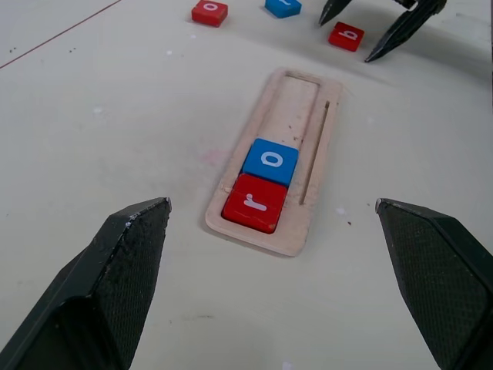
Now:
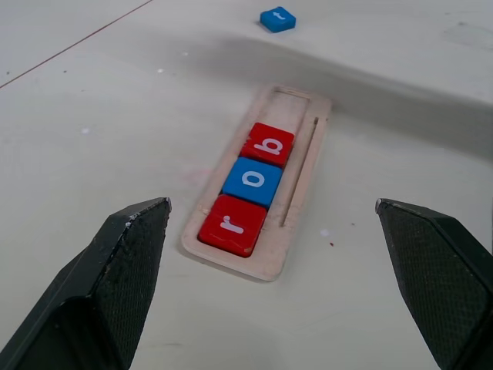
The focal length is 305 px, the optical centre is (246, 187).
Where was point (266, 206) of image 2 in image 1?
[286, 185]
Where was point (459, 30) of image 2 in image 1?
[457, 21]
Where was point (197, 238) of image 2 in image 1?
[221, 215]
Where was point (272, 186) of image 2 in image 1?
[290, 166]
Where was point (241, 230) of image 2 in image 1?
[264, 208]
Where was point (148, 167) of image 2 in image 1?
[165, 147]
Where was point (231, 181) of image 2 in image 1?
[250, 161]
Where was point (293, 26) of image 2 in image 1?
[298, 12]
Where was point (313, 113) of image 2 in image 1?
[324, 98]
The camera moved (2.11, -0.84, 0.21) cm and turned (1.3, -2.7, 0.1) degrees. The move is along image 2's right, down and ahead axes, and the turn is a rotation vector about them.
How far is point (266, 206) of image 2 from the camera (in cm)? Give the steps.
In image 1: (286, 185)
Lens distortion: small
With the camera's turn undone = (286, 185) rotated by (-1.3, 2.7, -0.1) degrees = (301, 192)
Disparity in x = 301 - 266 = 35 px
Pixels from centre = 301 - 246 = 55 px
Depth = (focal length * move right - pixels from centre * move ahead) / disparity = (305 * 2.11 - 55 * 0.21) / 35 = (643.55 - 11.55) / 35 = 632 / 35 = 18.1 cm
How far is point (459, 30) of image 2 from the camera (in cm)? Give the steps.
In image 1: (457, 21)
Lens distortion: too large to triangulate
Depth by eye ~ 35.0 cm
